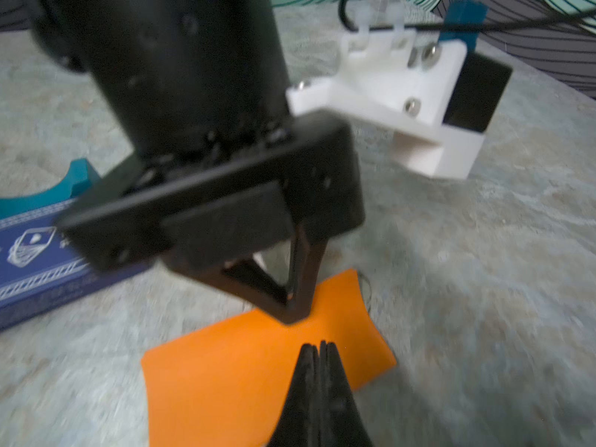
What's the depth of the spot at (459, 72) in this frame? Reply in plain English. Its depth is about 90 millimeters.
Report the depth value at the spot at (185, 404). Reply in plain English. I'd estimate 123 millimeters.
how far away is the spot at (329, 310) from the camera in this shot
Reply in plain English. Roughly 147 millimeters.
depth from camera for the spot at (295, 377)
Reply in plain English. 77 millimeters, roughly.
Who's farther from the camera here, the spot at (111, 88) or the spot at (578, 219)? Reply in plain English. The spot at (578, 219) lies farther out.
